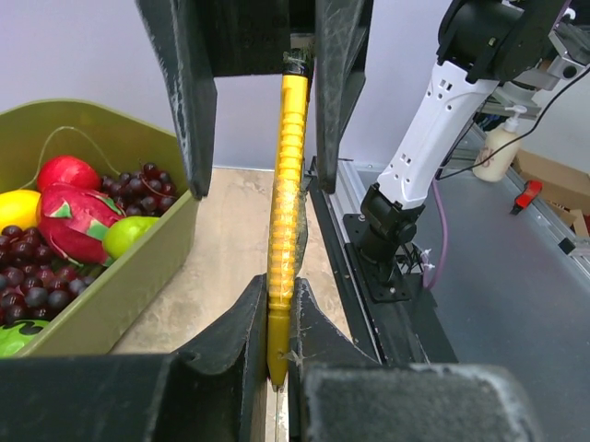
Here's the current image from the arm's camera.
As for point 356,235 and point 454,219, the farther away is point 454,219.
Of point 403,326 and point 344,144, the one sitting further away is point 344,144.
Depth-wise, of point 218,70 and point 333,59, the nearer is point 333,59.
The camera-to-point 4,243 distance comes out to 16.2 inches.
